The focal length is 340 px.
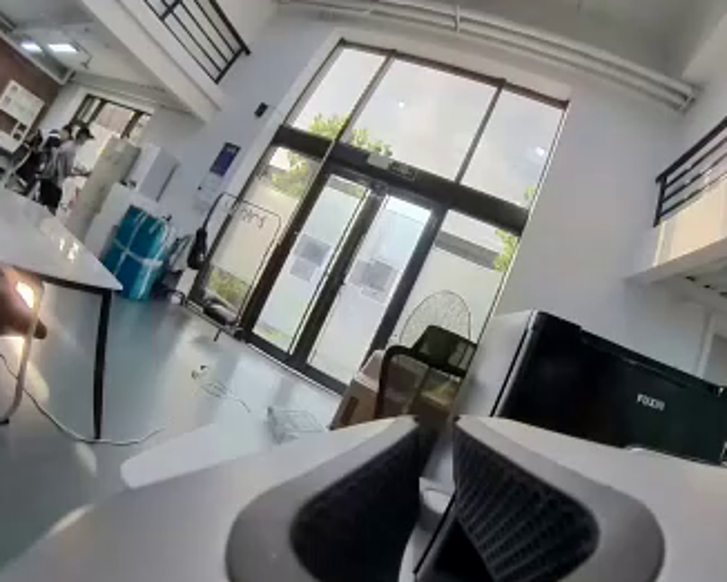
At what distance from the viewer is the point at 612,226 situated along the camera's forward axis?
2.858m

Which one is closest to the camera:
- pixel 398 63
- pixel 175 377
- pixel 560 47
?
pixel 175 377

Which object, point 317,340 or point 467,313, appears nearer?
point 467,313

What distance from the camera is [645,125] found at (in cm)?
281.8

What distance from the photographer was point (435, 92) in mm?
3905

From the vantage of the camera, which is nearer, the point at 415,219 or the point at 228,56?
the point at 415,219

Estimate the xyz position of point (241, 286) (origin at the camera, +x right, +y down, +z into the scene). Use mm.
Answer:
(-1512, -40, 4184)

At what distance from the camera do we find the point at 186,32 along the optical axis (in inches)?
138.52

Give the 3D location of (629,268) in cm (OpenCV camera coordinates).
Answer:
(266.3, -16.8, 271.8)

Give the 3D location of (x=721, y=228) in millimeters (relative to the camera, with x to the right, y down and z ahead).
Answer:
(2264, -342, 1381)

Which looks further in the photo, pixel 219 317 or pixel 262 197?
pixel 262 197

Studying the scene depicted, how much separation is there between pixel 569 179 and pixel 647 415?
11.575 ft

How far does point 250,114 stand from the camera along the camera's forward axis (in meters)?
4.209

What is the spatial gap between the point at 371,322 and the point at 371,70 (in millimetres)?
3550

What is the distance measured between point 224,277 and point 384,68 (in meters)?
3.602

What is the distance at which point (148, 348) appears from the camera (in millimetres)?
2585

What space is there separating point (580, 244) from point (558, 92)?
2107mm

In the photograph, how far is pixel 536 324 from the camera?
43.2cm

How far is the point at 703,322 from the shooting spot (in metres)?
2.443

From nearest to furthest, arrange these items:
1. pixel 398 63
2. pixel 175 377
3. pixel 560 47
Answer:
pixel 175 377 → pixel 560 47 → pixel 398 63

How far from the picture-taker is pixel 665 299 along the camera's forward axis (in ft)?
8.540

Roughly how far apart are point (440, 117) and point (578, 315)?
115.17 inches

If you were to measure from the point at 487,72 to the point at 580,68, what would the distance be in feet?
4.073
